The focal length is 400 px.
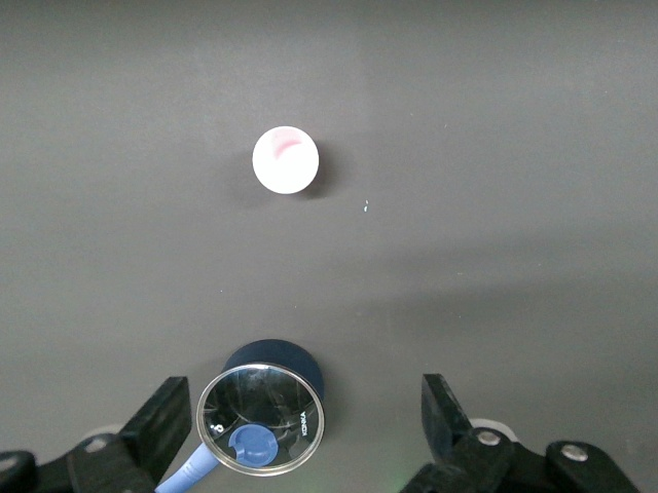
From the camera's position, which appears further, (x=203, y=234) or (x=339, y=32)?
(x=203, y=234)

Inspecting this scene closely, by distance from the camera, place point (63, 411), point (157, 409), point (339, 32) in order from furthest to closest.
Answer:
point (63, 411)
point (339, 32)
point (157, 409)

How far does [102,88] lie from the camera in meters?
0.518

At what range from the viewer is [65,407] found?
2.074 feet

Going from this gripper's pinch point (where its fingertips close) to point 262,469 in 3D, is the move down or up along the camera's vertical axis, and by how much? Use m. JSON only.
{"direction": "down", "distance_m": 0.238}

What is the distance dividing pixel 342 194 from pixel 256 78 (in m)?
0.187

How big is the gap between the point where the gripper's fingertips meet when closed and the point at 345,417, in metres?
0.502

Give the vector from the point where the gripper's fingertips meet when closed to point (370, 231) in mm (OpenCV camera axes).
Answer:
(63, -89, 390)

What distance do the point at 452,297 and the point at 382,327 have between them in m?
0.110

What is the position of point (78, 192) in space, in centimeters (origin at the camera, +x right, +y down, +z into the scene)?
(-35.4, -8.1, 55.1)

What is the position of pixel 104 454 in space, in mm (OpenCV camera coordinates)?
(-58, 52, 101)

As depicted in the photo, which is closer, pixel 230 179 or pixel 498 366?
pixel 230 179

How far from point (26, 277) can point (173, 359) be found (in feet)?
0.804

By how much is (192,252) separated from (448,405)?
0.504m

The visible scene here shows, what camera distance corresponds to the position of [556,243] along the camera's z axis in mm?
552

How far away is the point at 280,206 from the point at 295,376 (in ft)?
0.748

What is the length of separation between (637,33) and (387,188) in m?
0.357

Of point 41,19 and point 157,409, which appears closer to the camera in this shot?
point 157,409

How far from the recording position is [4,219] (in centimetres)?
56.2

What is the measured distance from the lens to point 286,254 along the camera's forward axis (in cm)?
56.5

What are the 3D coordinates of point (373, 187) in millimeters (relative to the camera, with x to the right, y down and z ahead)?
(56, -86, 540)

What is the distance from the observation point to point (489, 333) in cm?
58.5

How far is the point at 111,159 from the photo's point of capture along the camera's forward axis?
53.9 cm

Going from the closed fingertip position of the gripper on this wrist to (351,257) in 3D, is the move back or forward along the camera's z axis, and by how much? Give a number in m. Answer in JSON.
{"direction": "forward", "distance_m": 0.399}

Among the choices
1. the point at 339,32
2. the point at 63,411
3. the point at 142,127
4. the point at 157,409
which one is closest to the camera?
the point at 157,409

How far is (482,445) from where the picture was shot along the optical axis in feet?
0.334

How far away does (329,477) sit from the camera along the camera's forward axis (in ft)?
2.134
